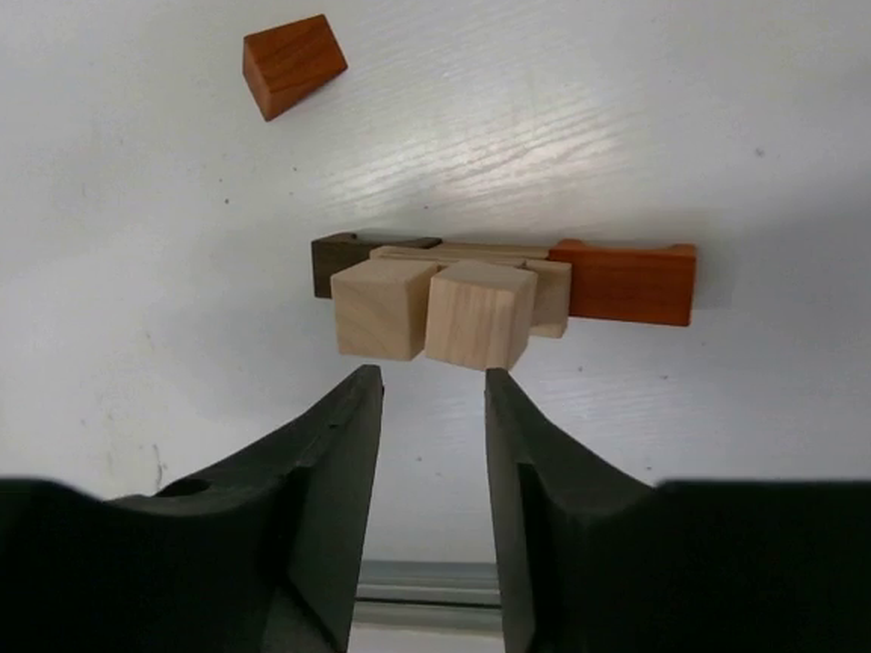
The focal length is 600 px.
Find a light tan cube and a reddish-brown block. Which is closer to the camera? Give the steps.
Light tan cube: pixel (378, 295), depth ≈ 20.3 cm
Reddish-brown block: pixel (292, 59), depth ≈ 28.6 cm
Compare the depths: 20.3 < 28.6
Answer: light tan cube
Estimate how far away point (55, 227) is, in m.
0.399
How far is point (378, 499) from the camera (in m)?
0.360
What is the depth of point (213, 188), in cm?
34.4
